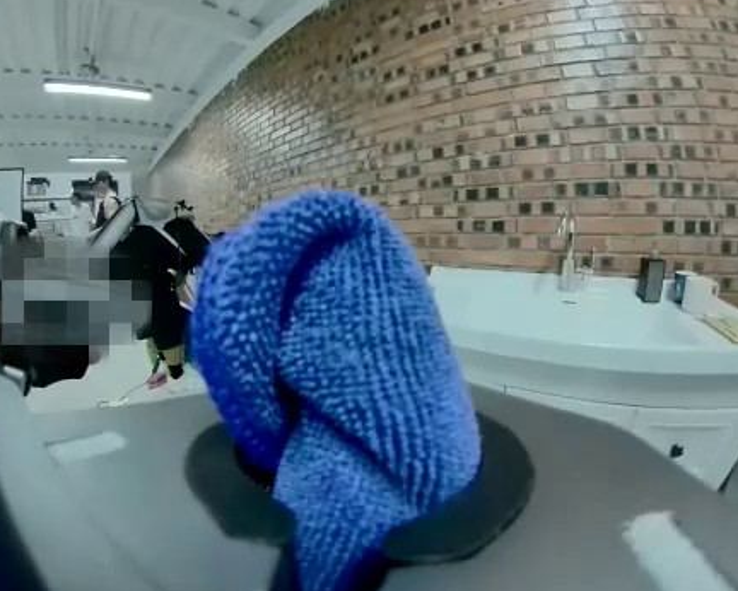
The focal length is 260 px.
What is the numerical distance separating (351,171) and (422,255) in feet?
1.871

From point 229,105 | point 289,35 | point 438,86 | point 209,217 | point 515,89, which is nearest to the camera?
point 515,89

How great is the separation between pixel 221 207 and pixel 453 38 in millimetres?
2358

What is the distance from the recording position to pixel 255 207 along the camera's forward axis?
1.810 m

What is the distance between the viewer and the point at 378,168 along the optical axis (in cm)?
110.2

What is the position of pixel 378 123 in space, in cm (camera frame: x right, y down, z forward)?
(4.7, -80.1, 103.6)

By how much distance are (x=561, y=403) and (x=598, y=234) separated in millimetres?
585

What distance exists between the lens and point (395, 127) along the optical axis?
0.994m

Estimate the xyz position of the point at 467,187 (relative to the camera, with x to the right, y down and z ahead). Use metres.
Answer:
(0.385, -0.408, 0.898)

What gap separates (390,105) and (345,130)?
28.7 cm

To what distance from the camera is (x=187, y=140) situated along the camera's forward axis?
8.790 feet

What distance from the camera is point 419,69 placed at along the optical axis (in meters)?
0.840

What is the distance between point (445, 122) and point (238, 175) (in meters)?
1.808

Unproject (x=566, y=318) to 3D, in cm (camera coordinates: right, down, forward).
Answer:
(46.4, 7.2, 53.4)

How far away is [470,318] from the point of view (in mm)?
583

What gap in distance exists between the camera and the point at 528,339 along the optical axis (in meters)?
0.457

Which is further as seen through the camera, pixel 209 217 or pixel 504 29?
pixel 209 217

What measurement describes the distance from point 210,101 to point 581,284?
3.527 m

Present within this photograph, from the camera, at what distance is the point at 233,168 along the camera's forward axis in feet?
6.348

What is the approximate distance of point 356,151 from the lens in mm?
1149

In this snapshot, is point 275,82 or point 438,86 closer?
point 438,86

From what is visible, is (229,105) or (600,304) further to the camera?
(229,105)

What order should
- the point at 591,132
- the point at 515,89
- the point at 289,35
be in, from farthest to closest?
the point at 289,35
the point at 515,89
the point at 591,132
